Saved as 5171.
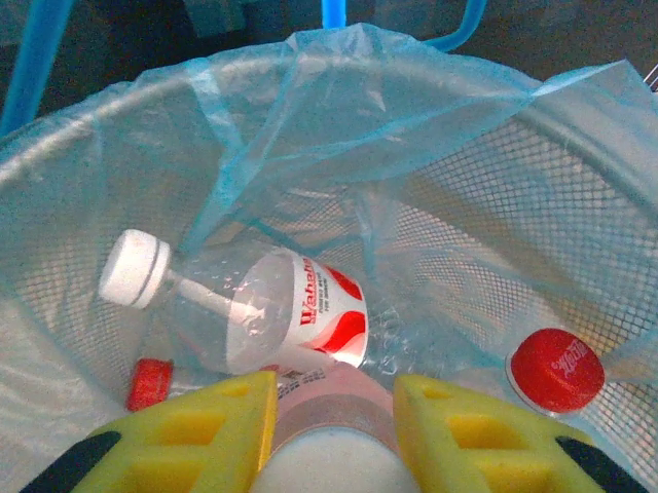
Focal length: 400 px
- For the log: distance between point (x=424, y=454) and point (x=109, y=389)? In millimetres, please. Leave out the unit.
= 178
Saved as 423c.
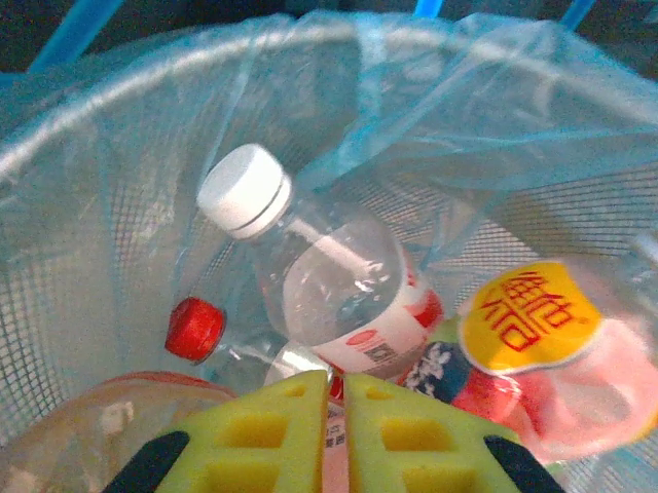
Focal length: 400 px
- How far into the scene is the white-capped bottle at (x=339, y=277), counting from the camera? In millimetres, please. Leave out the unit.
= 161
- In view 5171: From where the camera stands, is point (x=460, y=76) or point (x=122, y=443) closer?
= point (x=122, y=443)
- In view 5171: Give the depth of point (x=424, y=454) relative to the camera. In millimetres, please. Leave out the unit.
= 60
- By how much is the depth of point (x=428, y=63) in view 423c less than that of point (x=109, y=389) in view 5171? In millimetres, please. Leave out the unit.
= 51
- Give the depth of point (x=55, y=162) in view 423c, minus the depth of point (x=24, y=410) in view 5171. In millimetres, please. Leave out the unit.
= -40
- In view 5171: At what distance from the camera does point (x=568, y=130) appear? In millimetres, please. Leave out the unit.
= 128
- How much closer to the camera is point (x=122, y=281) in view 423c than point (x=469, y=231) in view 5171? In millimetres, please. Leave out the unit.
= 59
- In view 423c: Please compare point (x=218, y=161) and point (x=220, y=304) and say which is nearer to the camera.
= point (x=218, y=161)
